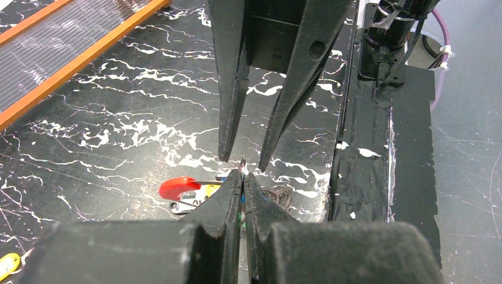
**If you want to line up with the yellow key seen at column 13, row 264, is it a left or a right move? Tell me briefly.**
Left, judging by the image.

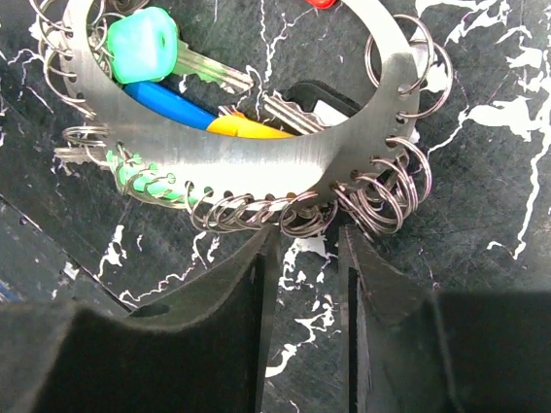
**If you want to line up with the key seen at column 149, row 52, is it a left or a right move? Tell me briefly.**
Left, judging by the image.

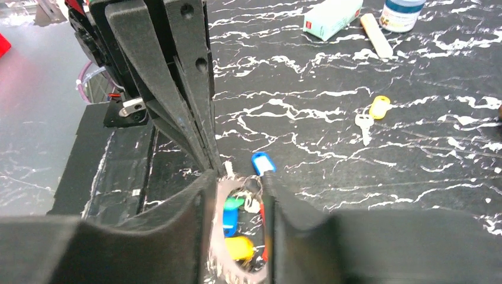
**If you want to line up with the yellow key seen at column 380, row 106, is it a left or a right move? Tell me briefly.**
Right, judging by the image.

